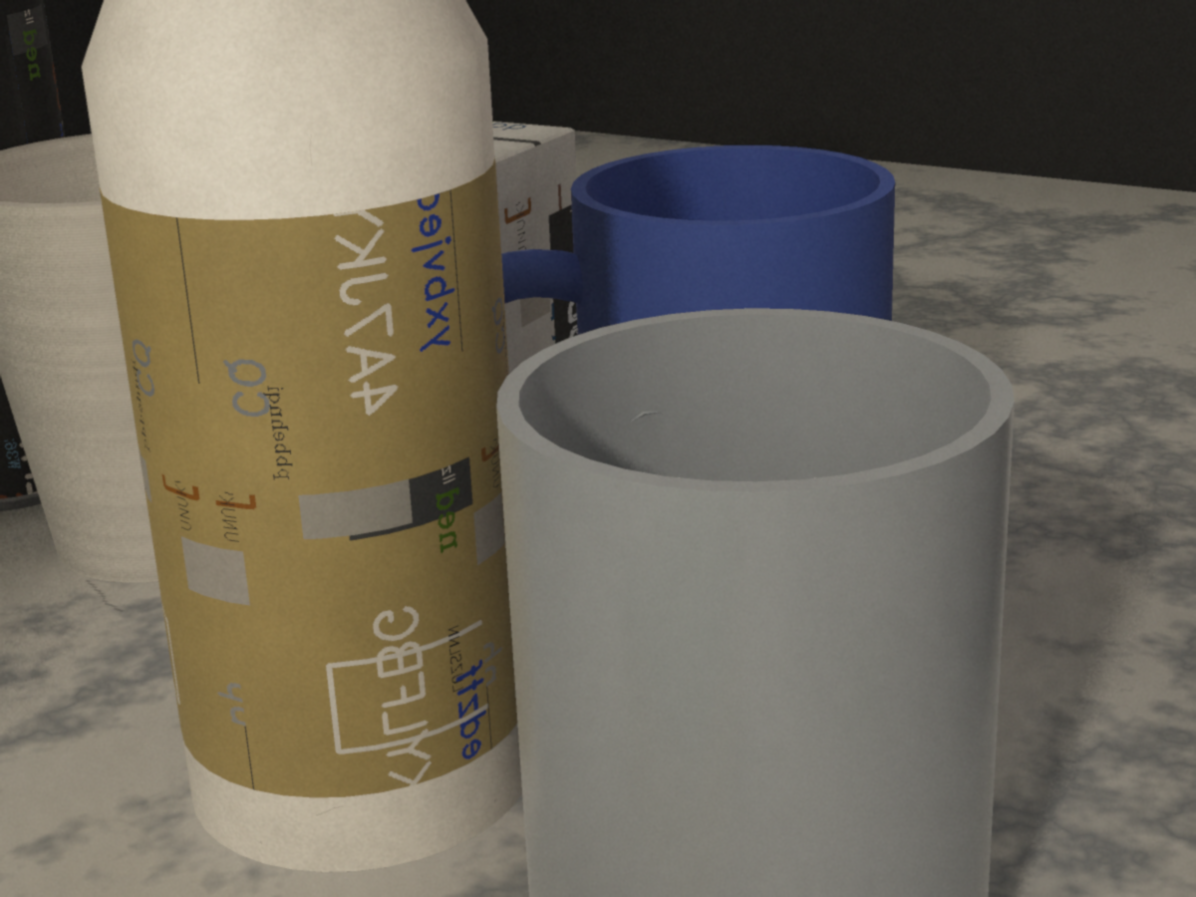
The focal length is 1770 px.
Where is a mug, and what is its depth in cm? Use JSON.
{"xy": [756, 607], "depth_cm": 21.8}
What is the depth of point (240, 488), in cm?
27.7
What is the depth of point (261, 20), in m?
0.253
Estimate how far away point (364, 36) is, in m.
0.257
